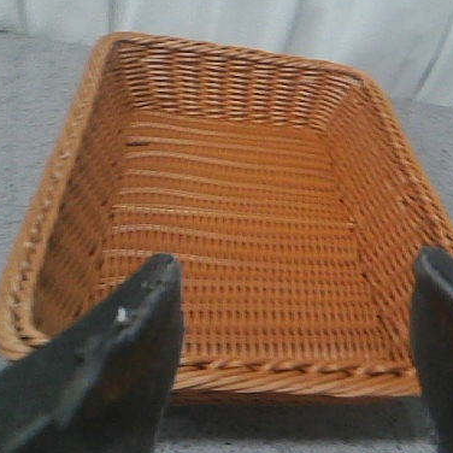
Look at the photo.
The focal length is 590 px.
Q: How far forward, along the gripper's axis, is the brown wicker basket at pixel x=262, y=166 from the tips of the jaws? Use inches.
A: 13.7 in
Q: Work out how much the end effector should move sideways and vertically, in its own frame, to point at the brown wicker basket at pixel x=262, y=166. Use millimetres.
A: left 23 mm / down 107 mm
